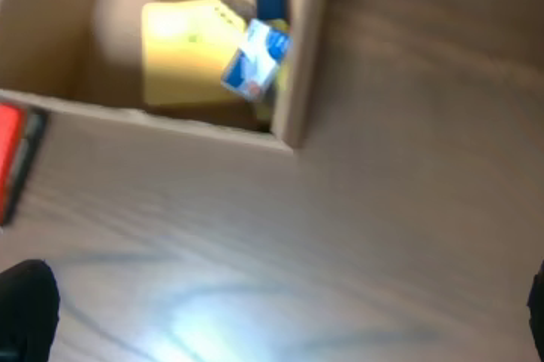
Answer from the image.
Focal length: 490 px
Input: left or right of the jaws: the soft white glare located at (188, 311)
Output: left
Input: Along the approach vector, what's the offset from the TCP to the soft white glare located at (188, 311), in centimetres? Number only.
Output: 19.3
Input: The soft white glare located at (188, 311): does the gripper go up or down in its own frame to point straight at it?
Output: down
